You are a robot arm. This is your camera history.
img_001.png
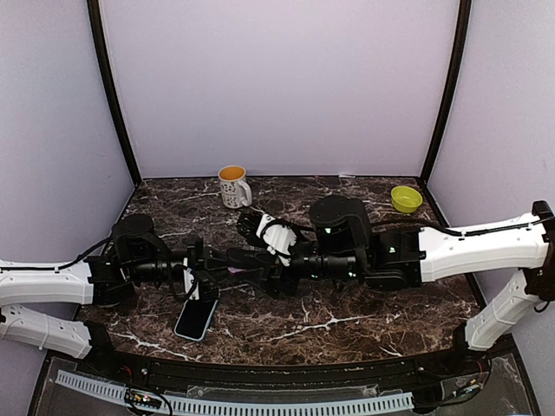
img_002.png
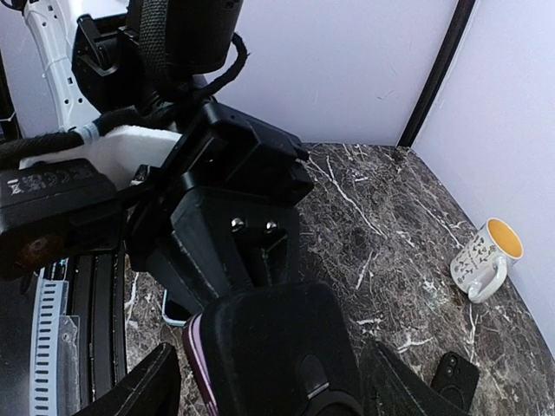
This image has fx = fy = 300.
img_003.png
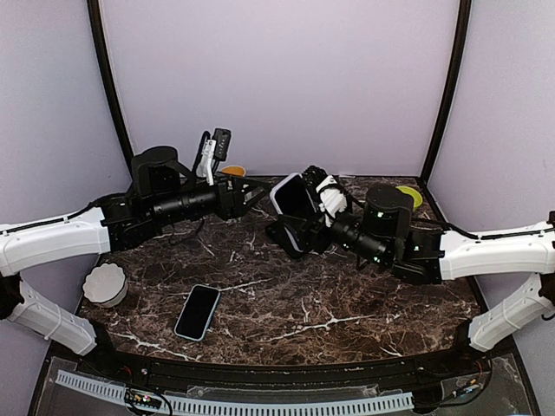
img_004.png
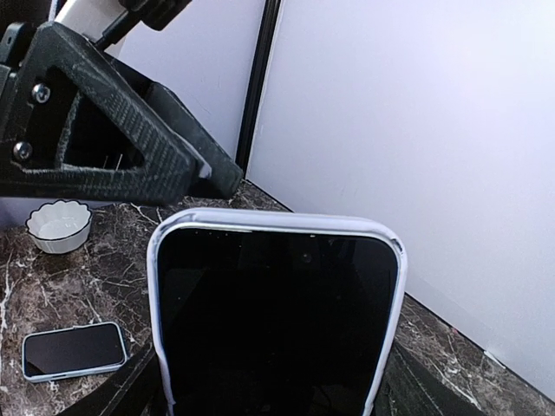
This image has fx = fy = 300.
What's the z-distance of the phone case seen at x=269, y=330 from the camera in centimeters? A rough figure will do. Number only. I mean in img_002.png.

9

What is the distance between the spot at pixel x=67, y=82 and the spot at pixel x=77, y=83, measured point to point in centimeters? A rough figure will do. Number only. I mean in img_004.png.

1

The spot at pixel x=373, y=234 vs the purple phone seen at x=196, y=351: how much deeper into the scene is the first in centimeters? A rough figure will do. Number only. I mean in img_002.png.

40

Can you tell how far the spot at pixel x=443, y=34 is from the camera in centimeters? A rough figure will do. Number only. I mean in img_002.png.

58

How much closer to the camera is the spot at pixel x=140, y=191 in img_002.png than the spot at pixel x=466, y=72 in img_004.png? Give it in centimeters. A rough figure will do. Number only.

30

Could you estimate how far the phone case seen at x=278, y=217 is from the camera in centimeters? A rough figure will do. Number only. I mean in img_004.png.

8

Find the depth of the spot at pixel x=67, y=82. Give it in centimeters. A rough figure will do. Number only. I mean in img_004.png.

8

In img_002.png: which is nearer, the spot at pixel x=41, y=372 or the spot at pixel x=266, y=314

spot at pixel x=266, y=314

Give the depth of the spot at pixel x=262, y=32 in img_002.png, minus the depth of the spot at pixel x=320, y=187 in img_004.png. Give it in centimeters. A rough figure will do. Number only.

-22

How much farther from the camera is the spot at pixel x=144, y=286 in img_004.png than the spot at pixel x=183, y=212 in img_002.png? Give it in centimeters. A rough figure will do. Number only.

34

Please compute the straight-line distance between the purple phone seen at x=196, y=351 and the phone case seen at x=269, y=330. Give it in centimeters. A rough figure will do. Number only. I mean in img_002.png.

3

